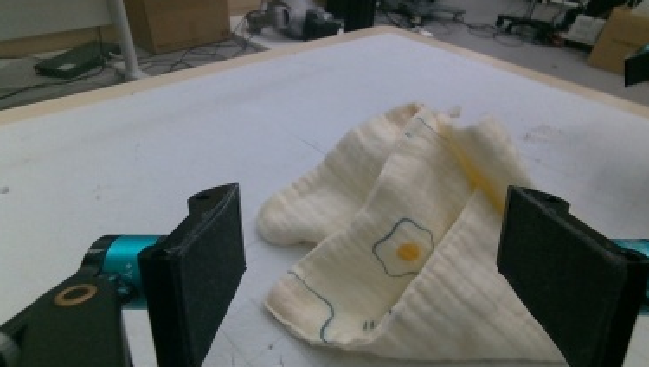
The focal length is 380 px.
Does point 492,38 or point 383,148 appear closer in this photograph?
point 383,148

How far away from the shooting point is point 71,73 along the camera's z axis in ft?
6.063

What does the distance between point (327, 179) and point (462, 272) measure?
0.320ft

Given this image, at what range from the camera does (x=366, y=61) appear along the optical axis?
0.477 metres

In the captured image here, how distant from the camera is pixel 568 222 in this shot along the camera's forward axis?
7.6 centimetres

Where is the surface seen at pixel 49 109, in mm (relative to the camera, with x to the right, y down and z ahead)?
(-239, -64, 331)

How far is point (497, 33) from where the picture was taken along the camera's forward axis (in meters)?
3.119

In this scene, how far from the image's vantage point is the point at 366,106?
37.2cm

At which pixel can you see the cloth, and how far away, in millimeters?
(417,243), 176 millimeters

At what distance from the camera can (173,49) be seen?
2.237 m

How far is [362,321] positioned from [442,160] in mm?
88

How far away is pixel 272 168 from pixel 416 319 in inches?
6.35

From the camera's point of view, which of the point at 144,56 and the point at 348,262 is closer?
the point at 348,262

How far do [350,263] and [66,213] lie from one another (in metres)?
0.176

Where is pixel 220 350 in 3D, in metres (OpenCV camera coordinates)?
(-0.046, 0.074, 0.166)

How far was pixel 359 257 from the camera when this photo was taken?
18.5 cm

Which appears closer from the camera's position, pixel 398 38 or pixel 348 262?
pixel 348 262

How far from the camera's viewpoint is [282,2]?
2.440 m
